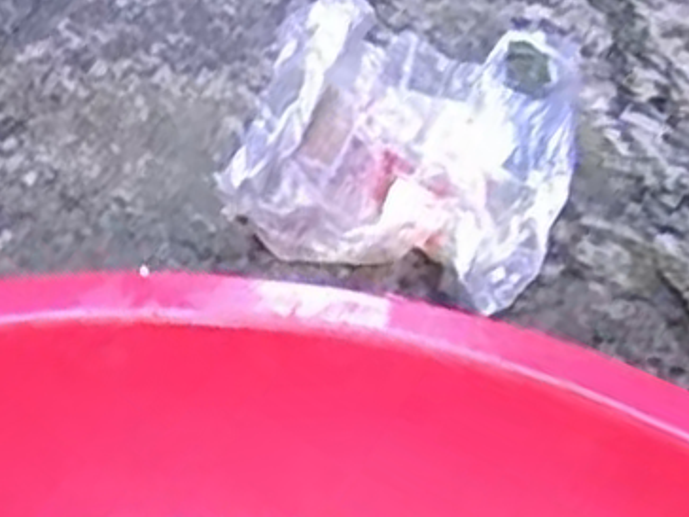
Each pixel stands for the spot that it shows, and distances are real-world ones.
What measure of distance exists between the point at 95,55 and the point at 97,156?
154 millimetres

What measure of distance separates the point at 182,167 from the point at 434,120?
0.215 metres

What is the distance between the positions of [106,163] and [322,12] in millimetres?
220

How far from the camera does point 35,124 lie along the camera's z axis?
0.982 meters

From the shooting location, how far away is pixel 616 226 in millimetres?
957

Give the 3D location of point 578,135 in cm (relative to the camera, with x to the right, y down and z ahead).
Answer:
(19.4, -10.2, 105.6)

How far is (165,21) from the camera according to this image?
1146 mm

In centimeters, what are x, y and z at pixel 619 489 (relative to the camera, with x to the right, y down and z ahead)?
(11.4, 9.6, 52.5)

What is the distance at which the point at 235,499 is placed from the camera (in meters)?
0.577

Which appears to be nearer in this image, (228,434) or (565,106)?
(228,434)

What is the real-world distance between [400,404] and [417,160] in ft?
1.494

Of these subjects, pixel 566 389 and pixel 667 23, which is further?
pixel 667 23

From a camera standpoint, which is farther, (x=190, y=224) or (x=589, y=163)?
(x=589, y=163)

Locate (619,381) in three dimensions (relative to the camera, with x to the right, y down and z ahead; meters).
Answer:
(0.112, 0.050, 0.513)

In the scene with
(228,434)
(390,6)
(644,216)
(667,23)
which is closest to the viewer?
(228,434)

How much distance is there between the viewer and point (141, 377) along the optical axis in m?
0.548

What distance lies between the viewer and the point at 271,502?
22.78 inches

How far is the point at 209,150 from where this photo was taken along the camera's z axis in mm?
973

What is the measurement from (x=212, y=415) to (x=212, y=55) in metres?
0.604

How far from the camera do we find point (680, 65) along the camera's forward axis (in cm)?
126.3

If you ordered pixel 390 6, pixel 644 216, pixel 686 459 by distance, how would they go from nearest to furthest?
pixel 686 459, pixel 644 216, pixel 390 6

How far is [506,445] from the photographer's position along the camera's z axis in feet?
1.778
